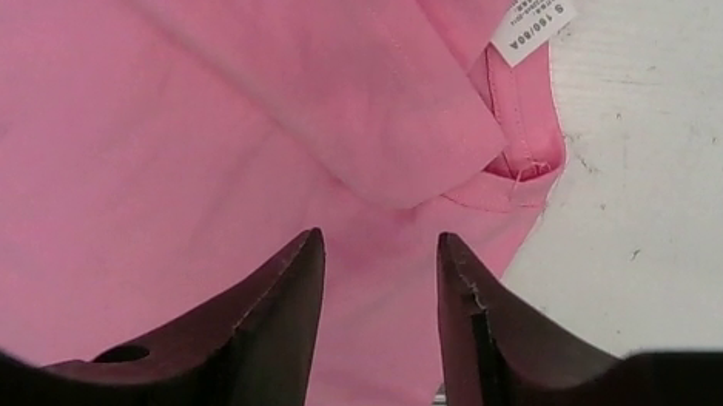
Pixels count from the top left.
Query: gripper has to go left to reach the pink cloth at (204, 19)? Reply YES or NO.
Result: YES.
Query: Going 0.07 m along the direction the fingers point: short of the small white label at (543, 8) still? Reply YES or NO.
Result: YES.
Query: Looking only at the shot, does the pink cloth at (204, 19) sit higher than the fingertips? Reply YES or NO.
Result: YES.
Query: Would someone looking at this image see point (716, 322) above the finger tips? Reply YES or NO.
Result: NO.
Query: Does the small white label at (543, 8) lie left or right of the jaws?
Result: Right.
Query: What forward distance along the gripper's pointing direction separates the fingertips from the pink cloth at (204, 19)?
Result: 10.7 cm.
